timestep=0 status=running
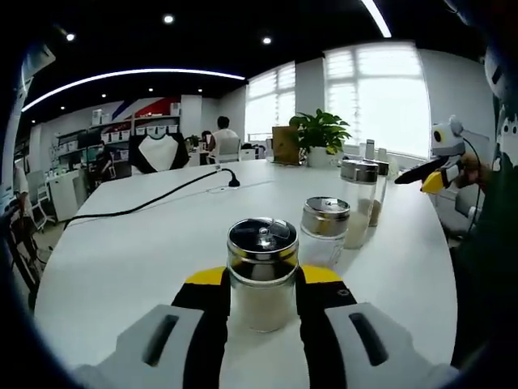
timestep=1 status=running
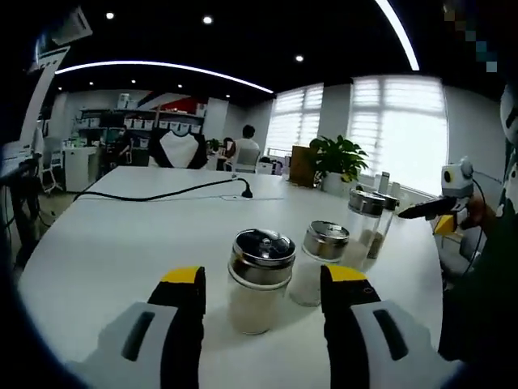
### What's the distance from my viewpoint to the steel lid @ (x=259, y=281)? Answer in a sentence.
The steel lid @ (x=259, y=281) sits about 9 centimetres away.

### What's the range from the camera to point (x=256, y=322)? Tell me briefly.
Around 10 centimetres.

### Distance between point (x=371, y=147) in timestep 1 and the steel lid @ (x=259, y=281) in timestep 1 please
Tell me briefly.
Somewhere around 273 centimetres.

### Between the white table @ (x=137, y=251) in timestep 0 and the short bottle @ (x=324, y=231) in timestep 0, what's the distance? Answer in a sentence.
They're about 24 centimetres apart.

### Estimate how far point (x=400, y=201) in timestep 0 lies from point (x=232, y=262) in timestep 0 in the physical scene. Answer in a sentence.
It comes to 53 centimetres.

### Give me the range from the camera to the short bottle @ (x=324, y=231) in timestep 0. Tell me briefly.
Somewhere near 13 centimetres.

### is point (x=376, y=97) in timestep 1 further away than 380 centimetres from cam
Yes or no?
No

